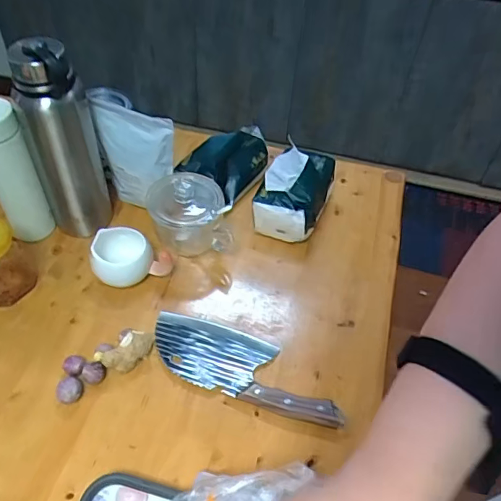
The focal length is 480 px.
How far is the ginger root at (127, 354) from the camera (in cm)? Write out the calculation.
Edge pixels: (101, 364), (153, 333)
True size: about 7.4 cm
Size in pixels = sqrt((153 - 101)^2 + (364 - 333)^2) = 61 px
Distance = focal length * true size / size in pixels = 480 * 7.4 / 61 = 58.2 cm
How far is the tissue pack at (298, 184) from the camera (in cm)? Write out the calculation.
Edge pixels: (313, 152), (272, 238)
True size: about 14.5 cm
Size in pixels = sqrt((313 - 272)^2 + (238 - 152)^2) = 95 px
Distance = focal length * true size / size in pixels = 480 * 14.5 / 95 = 73.3 cm
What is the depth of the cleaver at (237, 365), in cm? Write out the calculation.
Edge pixels: (154, 343), (335, 404)
True size: about 23.6 cm
Size in pixels = sqrt((335 - 154)^2 + (404 - 343)^2) = 191 px
Distance = focal length * true size / size in pixels = 480 * 23.6 / 191 = 59.3 cm
